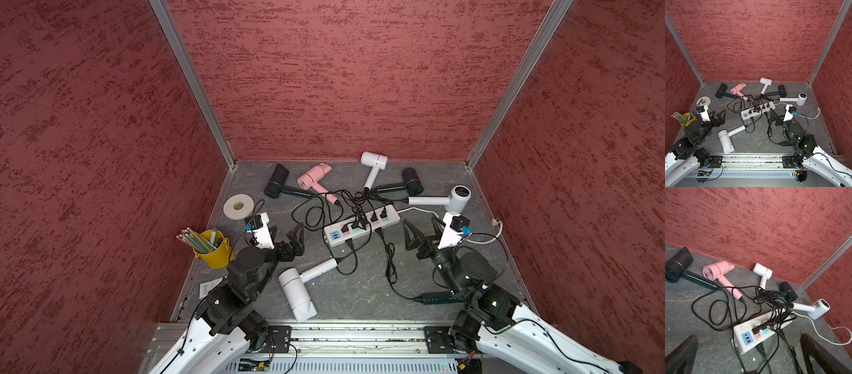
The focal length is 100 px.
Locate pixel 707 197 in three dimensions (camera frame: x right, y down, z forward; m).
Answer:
(-0.220, -0.331, 0.427)

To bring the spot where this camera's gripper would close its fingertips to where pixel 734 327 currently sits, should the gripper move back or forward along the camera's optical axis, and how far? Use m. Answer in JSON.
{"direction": "forward", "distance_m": 0.245}

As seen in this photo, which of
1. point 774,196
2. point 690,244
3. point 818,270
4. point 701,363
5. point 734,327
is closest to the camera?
point 701,363

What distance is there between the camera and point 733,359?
1.000 feet

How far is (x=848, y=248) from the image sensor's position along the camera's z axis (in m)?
0.791

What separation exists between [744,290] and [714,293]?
158mm

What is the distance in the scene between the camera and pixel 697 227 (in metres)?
0.487

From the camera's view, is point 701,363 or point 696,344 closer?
point 696,344

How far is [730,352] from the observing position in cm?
31.1

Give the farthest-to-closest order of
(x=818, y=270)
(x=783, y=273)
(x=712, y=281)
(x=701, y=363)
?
(x=818, y=270)
(x=783, y=273)
(x=712, y=281)
(x=701, y=363)

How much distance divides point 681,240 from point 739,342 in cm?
53.7

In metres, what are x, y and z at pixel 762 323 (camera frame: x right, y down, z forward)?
(0.015, 0.157, 0.414)

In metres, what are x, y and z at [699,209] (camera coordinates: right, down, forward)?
(-0.263, -0.298, 0.445)

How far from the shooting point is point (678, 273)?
34.3 cm

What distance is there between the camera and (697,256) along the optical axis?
0.523 meters

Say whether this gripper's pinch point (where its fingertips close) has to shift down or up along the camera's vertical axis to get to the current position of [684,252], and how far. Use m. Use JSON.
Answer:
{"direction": "up", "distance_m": 0.155}

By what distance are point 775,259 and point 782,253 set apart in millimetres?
59

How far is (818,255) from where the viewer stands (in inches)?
31.92

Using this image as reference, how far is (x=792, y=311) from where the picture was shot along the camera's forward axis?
62.9 centimetres

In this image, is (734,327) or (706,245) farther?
(706,245)

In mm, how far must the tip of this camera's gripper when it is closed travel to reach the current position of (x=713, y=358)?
266

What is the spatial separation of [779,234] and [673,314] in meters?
0.604

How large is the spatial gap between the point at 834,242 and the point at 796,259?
26.9cm

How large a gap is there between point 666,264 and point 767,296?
17.67 inches

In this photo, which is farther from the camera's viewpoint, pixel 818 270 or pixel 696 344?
pixel 818 270

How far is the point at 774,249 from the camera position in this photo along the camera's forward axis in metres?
0.674

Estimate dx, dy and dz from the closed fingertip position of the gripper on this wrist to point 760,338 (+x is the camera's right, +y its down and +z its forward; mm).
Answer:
(14, 136, 271)
